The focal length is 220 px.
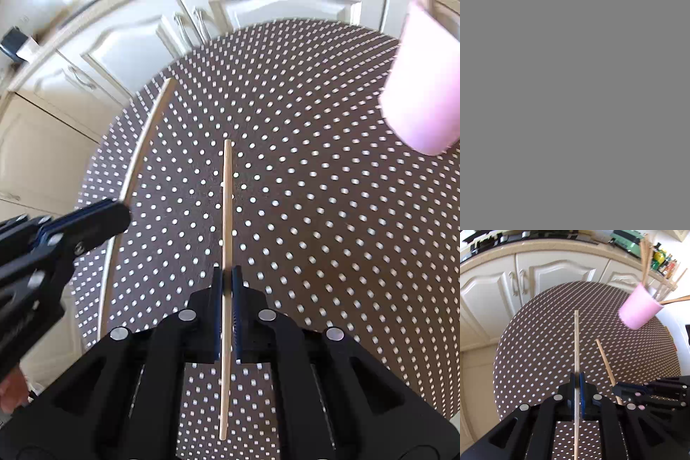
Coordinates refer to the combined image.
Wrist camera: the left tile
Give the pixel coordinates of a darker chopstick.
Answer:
[226,212]

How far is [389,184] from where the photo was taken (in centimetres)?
13.1

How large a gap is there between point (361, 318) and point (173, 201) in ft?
0.57

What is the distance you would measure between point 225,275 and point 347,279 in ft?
0.28

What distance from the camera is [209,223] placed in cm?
16.5

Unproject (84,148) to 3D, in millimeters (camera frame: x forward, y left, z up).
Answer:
(914, 771, 423)

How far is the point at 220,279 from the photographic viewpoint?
4.16 inches

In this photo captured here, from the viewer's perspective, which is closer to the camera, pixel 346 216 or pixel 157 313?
pixel 346 216

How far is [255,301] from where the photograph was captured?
0.09m

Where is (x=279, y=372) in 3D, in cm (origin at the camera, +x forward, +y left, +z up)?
(5.1, -1.4, -4.0)

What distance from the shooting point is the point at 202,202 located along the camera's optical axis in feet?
0.55

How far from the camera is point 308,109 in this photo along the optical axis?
154 millimetres

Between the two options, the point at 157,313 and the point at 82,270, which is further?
the point at 82,270

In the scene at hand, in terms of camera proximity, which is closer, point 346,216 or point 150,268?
point 346,216

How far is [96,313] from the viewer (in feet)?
0.62

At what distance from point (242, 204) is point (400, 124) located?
145 mm

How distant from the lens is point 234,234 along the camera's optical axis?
6.31 inches
